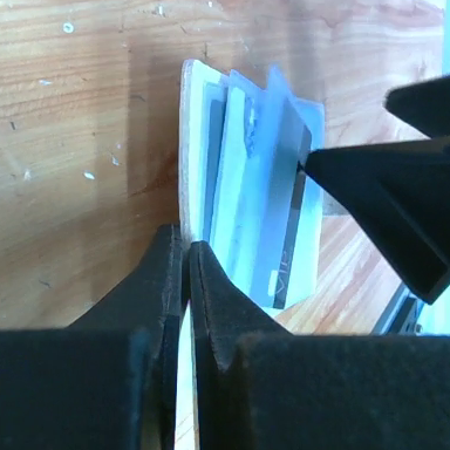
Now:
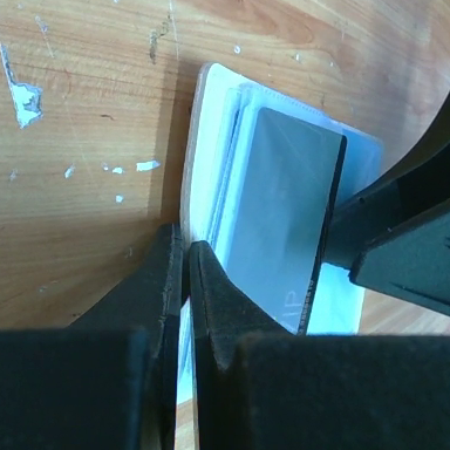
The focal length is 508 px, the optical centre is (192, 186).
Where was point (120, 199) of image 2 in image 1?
out of view
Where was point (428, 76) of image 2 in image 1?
out of view
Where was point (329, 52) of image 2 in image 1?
out of view
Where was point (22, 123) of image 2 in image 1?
out of view
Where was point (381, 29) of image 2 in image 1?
out of view
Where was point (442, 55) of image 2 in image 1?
out of view
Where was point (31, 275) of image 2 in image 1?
out of view
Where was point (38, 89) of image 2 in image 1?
out of view
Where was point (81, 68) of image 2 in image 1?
out of view
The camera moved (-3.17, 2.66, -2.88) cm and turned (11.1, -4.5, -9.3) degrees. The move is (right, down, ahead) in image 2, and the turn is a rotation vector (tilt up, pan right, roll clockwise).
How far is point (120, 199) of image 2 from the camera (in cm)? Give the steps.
Match in image 1: out of view, so can't triangulate
Depth by eye ≈ 13.8 cm
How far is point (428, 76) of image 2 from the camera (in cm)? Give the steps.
Match in image 1: out of view, so can't triangulate
Depth by eye ≈ 32.1 cm
